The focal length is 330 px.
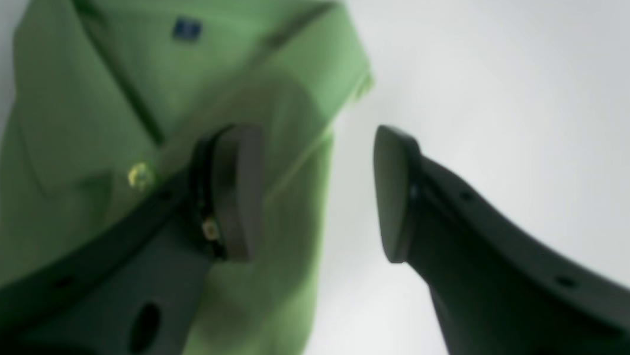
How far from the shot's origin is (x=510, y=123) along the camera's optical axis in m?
0.27

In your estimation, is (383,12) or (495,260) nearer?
(495,260)

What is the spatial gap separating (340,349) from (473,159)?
172 mm

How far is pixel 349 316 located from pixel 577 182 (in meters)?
0.23

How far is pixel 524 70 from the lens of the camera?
0.28m

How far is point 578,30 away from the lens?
296mm

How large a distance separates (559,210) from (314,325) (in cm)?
22.2

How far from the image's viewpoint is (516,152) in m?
0.27

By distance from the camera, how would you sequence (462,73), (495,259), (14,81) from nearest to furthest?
(495,259)
(14,81)
(462,73)

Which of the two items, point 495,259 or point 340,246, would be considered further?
point 340,246

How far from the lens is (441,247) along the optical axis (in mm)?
79

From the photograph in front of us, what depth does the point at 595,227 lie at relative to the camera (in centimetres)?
27.4

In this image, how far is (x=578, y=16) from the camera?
0.977ft

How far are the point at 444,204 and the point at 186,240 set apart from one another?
0.07m

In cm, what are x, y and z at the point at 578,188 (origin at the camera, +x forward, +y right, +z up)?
(27.5, 22.6, -0.9)

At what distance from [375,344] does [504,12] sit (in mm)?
291

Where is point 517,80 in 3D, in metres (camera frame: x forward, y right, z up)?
(0.274, 0.174, 0.084)

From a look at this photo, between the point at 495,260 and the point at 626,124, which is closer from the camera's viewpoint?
the point at 495,260

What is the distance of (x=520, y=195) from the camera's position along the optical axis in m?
0.26

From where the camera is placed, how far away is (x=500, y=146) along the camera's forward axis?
10.36 inches

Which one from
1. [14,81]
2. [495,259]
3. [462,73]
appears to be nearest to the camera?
[495,259]

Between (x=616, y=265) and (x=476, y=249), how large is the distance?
31.0 cm

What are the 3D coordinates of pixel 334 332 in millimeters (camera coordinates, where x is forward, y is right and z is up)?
(214, 13, -100)
